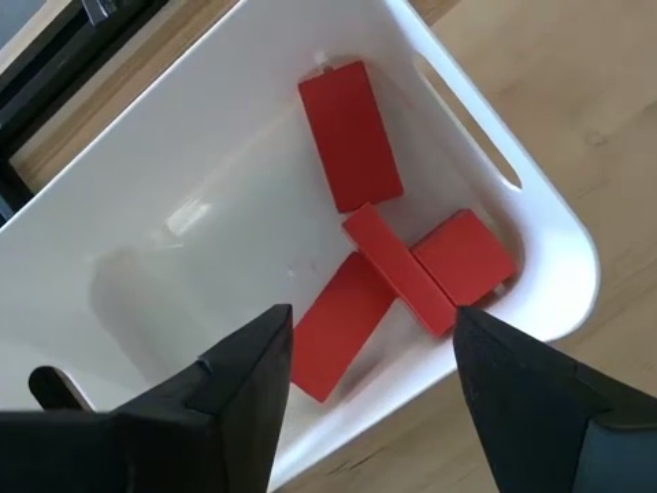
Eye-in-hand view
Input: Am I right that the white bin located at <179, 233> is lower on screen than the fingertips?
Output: No
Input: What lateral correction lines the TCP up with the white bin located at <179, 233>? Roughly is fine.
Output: Left: 0.09 m
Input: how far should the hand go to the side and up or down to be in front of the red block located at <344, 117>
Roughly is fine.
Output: Left: 0.01 m, up: 0.04 m
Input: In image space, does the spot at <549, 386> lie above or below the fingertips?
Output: Below
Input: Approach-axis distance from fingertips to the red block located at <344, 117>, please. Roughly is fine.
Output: Approx. 0.11 m
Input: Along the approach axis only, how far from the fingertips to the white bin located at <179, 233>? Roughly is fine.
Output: Approx. 0.12 m
